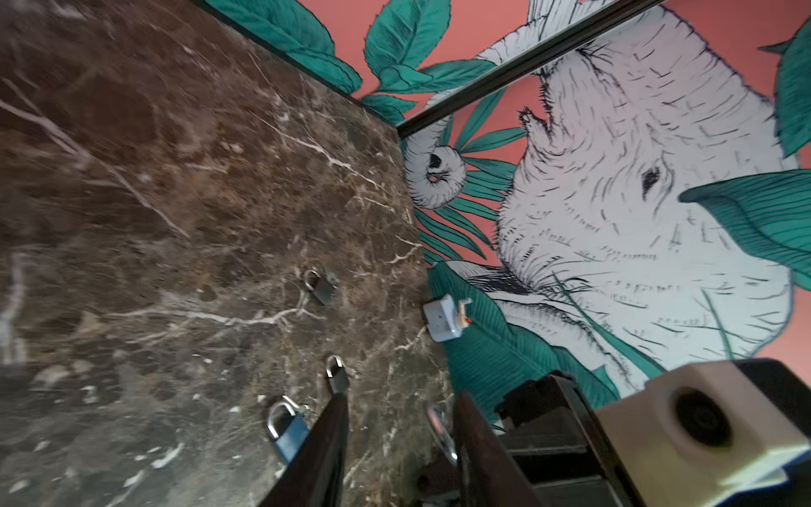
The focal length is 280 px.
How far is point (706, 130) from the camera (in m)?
0.505
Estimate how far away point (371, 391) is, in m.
0.455
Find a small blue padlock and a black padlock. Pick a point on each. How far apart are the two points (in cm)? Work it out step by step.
Small blue padlock: at (288, 428), depth: about 31.5 cm
Black padlock: at (317, 282), depth: about 40.3 cm
Gap across the image: about 14.0 cm
Depth gap = 40.3 - 31.5 = 8.8 cm
Straight-line distance = sqrt(gap across the image^2 + depth gap^2) = sqrt(14.0^2 + 8.8^2) = 16.5 cm
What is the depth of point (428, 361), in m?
0.626
